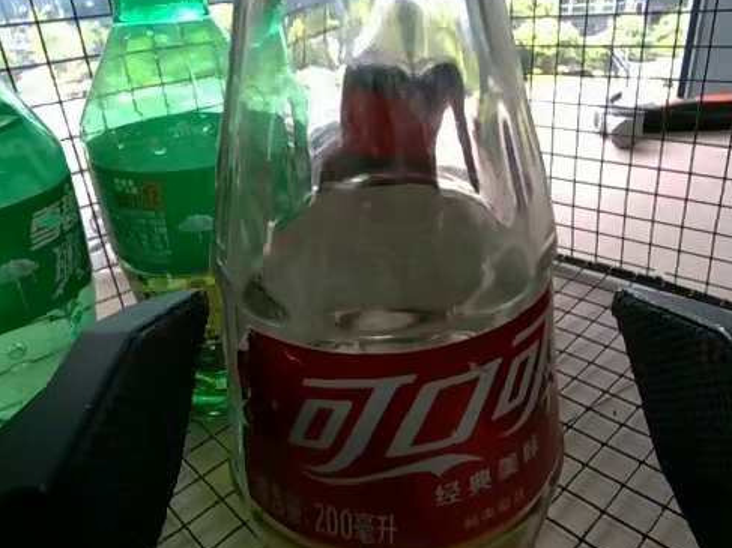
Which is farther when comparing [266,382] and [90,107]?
[90,107]

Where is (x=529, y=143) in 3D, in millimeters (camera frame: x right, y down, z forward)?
(24, -19, 86)

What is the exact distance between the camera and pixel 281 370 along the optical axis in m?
0.074

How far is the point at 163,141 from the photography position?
0.523 ft

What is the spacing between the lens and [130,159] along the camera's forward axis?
16.0cm

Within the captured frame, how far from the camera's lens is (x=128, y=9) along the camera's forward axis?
6.26 inches

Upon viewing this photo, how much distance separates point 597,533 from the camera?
164 mm

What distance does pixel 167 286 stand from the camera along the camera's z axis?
0.578 ft

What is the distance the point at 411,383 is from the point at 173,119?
0.391 feet

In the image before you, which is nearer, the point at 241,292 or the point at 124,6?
the point at 241,292

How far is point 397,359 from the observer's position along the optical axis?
71 mm

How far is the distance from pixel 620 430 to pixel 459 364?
0.495 feet

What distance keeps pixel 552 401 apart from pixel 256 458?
0.044 metres

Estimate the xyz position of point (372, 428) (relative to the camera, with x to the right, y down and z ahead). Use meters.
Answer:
(0.001, 0.019, 0.074)

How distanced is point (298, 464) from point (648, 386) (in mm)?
53

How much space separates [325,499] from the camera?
7.8 cm
